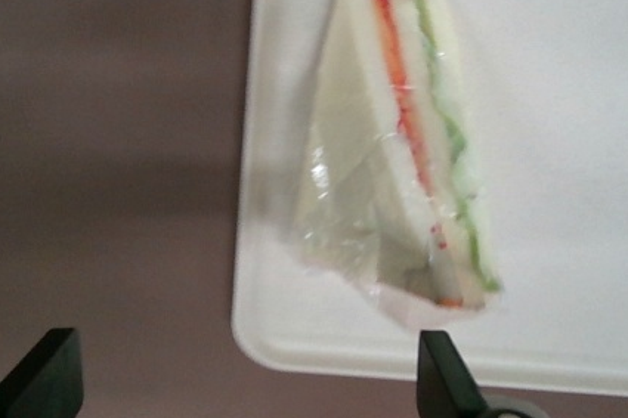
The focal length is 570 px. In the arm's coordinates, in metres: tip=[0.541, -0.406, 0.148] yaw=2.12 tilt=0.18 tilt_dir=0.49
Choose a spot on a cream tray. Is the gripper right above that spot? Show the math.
Cream tray: at (618, 84)
Spot straight below the gripper: (274, 160)
Error right in the picture ≈ 0.173 m
Error up in the picture ≈ 0.037 m
Picture right, in the arm's axes = (cos(yaw), sin(yaw)) = (cos(2.12), sin(2.12)) = (-0.522, 0.853)
Picture up, in the arm's axes = (-sin(yaw), cos(yaw)) = (-0.853, -0.522)
Move = error right × picture right + error up × picture up = 0.173 × (-0.522, 0.853) + 0.037 × (-0.853, -0.522) = (-0.122, 0.128) m
Goal = tip + move = (0.541, -0.406) + (-0.122, 0.128) = (0.419, -0.278) m
Length of the move = √((-0.122)² + 0.128²) = 0.177 m
Lined up (within 0.02 m)? 0.177 ≥ 0.02, so no
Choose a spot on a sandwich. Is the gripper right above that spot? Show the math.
Sandwich: at (410, 136)
Spot straight below the gripper: (274, 160)
Error right in the picture ≈ 0.068 m
Error up in the picture ≈ 0.015 m
Picture right, in the arm's axes = (cos(yaw), sin(yaw)) = (cos(2.12), sin(2.12)) = (-0.522, 0.853)
Picture up, in the arm's axes = (-sin(yaw), cos(yaw)) = (-0.853, -0.522)
Move = error right × picture right + error up × picture up = 0.068 × (-0.522, 0.853) + 0.015 × (-0.853, -0.522) = (-0.048, 0.050) m
Goal = tip + move = (0.541, -0.406) + (-0.048, 0.050) = (0.493, -0.356) m
Length of the move = √((-0.048)² + 0.050²) = 0.069 m
Lined up (within 0.02 m)? 0.069 ≥ 0.02, so no
